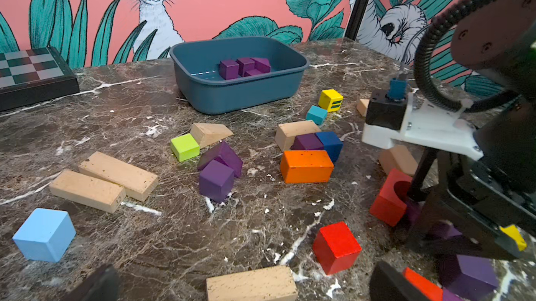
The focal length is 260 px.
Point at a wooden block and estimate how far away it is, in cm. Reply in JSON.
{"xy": [260, 288], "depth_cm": 21.4}
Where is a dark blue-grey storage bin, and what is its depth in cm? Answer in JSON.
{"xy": [214, 95], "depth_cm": 40.5}
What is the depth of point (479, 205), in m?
0.192
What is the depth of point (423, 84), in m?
0.180
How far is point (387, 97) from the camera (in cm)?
23.5
